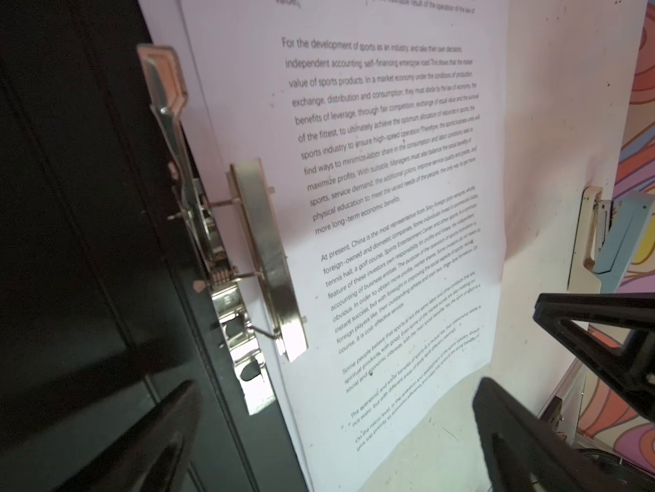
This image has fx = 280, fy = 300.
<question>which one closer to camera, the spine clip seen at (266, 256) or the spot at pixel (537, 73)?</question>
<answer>The spine clip seen at (266, 256)</answer>
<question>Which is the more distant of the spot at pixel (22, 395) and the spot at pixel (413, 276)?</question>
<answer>The spot at pixel (413, 276)</answer>
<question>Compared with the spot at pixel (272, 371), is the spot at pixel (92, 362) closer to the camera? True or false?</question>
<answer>True</answer>
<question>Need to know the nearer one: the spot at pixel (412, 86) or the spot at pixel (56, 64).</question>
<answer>The spot at pixel (56, 64)</answer>
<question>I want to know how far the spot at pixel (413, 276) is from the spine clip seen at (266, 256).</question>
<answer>111 mm</answer>
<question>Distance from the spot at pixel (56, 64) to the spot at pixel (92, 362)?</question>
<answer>82 mm</answer>
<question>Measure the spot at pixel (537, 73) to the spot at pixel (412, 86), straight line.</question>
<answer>165 mm</answer>
